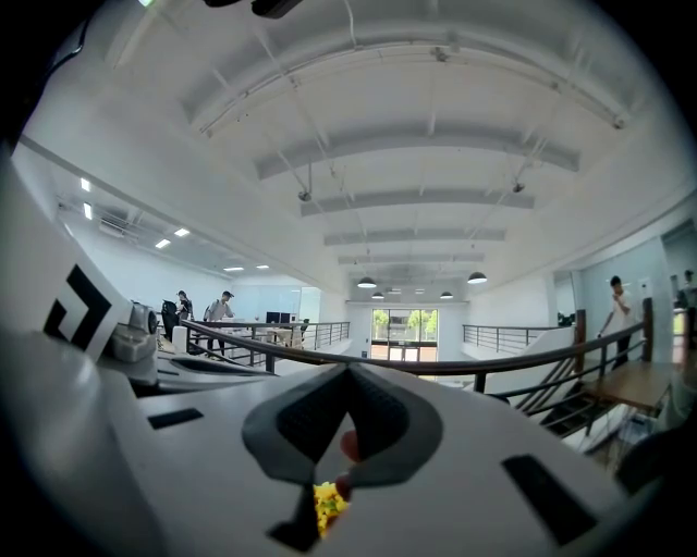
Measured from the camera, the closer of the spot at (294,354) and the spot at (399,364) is the spot at (399,364).
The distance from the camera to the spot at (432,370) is 81.2 centimeters.
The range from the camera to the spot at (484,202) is 271.0 centimeters.
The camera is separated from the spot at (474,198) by 275.3 centimeters.
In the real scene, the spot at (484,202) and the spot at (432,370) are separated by 369.2 centimeters, point to point.
